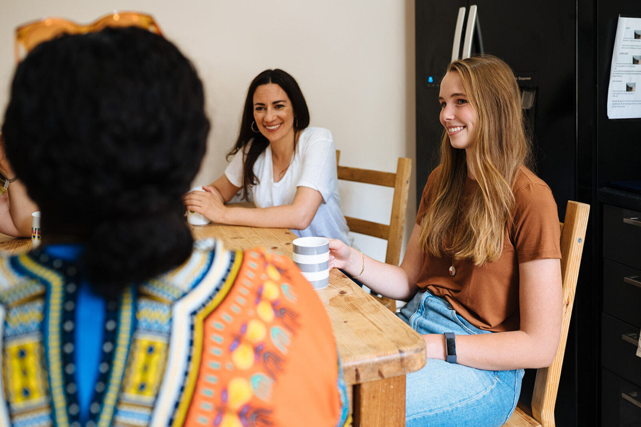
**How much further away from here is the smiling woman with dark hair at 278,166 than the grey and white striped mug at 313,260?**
about 1.00 m

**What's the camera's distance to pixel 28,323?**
about 1.08 m

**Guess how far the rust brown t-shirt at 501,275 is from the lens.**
about 1.72 m

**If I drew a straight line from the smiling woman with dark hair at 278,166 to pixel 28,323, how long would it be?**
about 1.64 m

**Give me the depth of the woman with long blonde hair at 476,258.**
about 1.70 m

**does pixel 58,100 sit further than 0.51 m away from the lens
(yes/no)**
yes

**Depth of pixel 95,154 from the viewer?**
about 1.04 m

